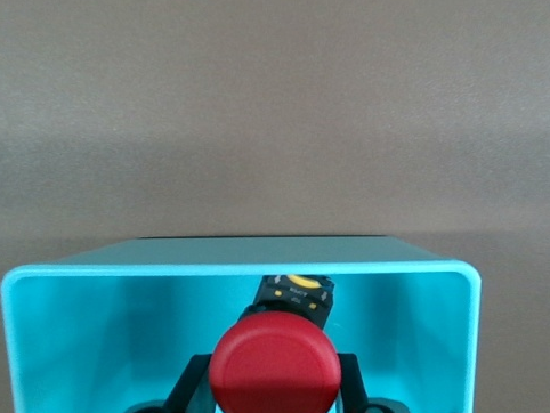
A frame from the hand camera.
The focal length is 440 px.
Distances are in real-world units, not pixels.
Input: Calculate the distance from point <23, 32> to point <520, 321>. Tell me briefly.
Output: The Euclidean distance from point <23, 32> to point <520, 321> measures 26.0 centimetres.
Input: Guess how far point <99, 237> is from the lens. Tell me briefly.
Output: The z-distance from the camera to point <99, 237> is 20.6 centimetres.
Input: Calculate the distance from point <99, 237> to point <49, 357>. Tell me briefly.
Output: distance from point <99, 237> to point <49, 357> is roughly 6.5 centimetres
